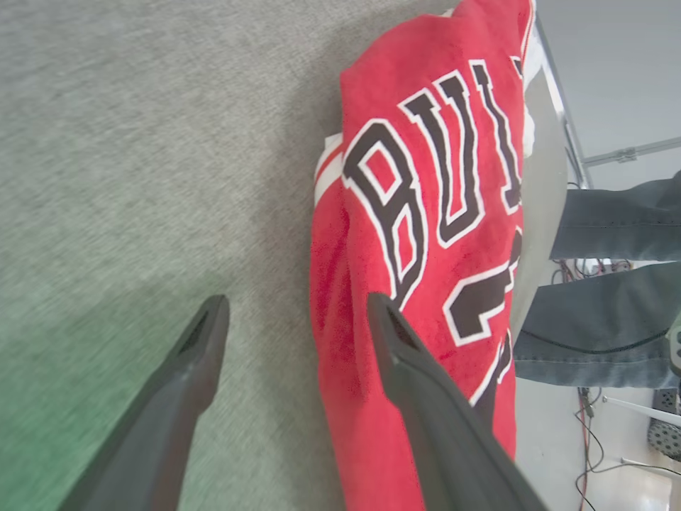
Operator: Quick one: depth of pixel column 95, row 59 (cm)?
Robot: 10.9 cm
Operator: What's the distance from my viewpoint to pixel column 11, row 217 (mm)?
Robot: 87 mm
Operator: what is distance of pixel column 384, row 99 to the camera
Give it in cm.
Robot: 15.4 cm
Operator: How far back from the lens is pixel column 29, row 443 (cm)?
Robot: 8.2 cm
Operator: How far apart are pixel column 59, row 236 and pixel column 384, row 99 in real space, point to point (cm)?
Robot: 13.3 cm
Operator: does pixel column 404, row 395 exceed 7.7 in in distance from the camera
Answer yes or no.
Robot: no
